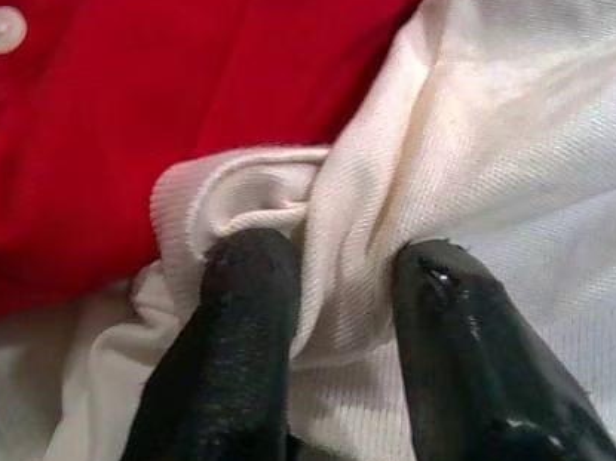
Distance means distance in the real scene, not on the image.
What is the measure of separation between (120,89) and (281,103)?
0.032m

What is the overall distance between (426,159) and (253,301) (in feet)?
0.144

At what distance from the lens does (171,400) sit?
64 mm

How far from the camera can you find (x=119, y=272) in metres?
0.112

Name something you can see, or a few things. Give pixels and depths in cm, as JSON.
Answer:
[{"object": "white button", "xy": [2, 28], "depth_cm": 13.1}]

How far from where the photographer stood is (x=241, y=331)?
71 millimetres

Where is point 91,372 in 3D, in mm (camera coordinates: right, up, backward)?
(-44, -29, -121)

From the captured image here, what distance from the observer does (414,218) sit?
9.9 centimetres

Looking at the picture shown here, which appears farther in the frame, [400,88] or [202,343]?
[400,88]

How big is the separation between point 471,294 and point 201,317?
3.5 cm

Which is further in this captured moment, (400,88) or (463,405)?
(400,88)

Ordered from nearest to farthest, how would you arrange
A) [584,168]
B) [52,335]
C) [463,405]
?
[463,405] → [584,168] → [52,335]

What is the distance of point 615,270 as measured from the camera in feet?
0.347

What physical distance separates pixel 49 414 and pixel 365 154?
0.313 ft

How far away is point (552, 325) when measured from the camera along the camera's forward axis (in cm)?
11.0

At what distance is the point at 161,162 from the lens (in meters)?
0.113

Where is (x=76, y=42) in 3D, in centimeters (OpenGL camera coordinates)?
(-4.5, 3.7, -11.5)

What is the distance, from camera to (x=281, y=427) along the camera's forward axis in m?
0.066
